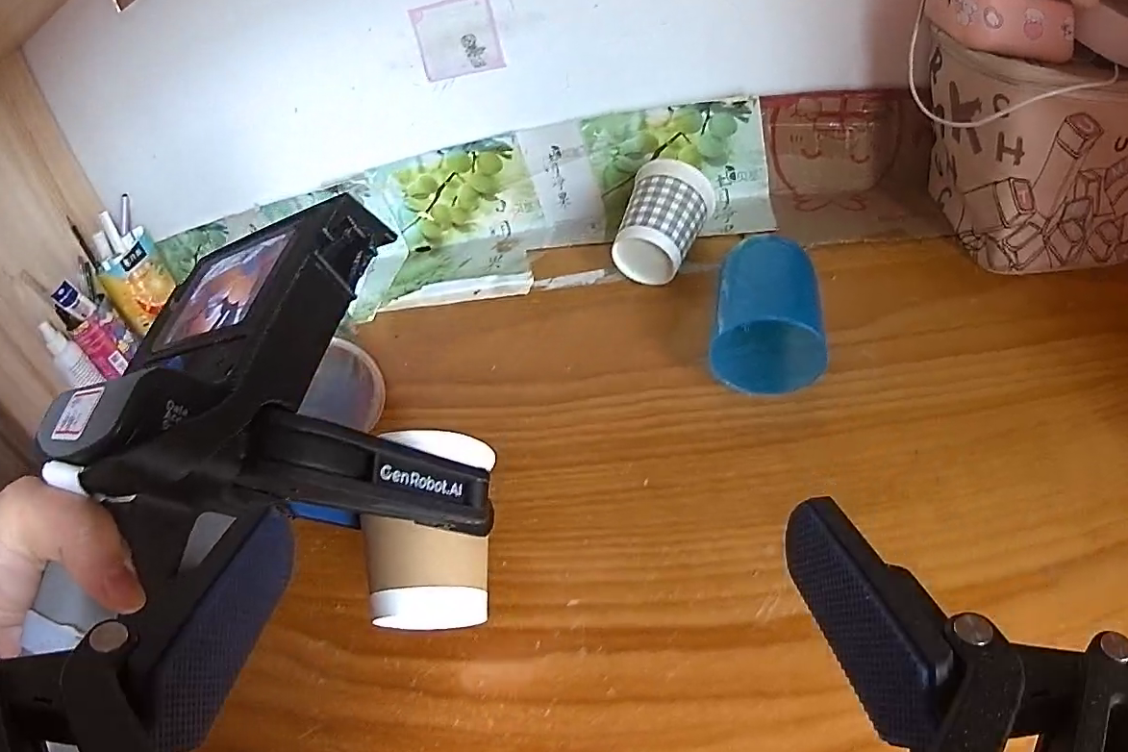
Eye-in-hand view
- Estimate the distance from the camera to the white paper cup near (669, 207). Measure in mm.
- ~438 mm.
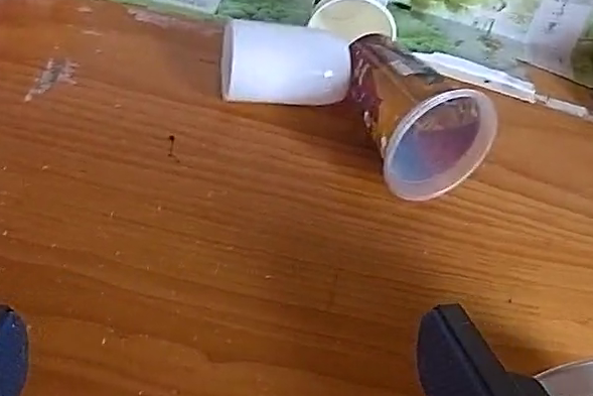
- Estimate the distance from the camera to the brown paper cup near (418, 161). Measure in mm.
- ~434 mm.
